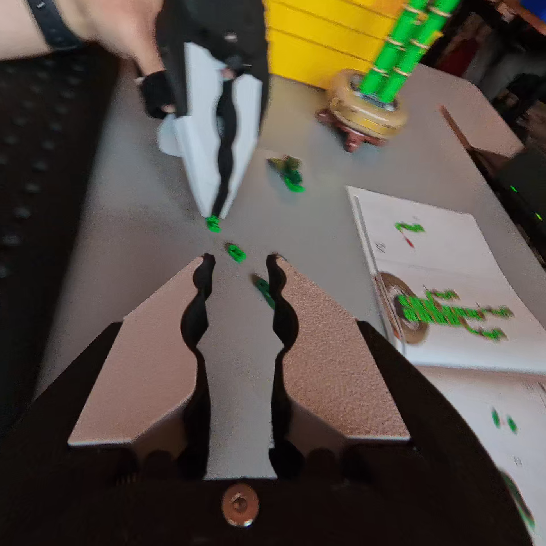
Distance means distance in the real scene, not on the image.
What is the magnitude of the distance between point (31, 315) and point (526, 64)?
2.883 metres

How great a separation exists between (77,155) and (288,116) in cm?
26.0

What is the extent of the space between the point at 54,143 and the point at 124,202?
6.0 cm

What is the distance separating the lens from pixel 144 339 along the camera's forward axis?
8.4 cm

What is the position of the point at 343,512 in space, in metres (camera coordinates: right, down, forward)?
(0.011, 0.038, 0.049)

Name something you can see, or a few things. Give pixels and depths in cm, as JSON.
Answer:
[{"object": "open instruction booklet", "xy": [459, 276], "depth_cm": 33.9}, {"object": "green bamboo model", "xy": [410, 29], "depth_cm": 33.4}]

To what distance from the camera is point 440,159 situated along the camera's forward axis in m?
0.478

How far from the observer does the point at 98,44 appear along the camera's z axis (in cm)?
30.2

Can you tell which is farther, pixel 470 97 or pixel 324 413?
pixel 470 97

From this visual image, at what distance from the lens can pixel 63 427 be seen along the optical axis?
0.198 feet

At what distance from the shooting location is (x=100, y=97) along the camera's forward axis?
269 millimetres

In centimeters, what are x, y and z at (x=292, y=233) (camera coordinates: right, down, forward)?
(1.5, -3.4, 28.8)

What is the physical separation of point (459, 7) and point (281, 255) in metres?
3.204

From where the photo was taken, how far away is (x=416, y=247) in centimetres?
34.2

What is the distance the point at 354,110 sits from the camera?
0.361 meters

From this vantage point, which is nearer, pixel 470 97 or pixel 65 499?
pixel 65 499

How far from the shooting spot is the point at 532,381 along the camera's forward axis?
0.931 ft
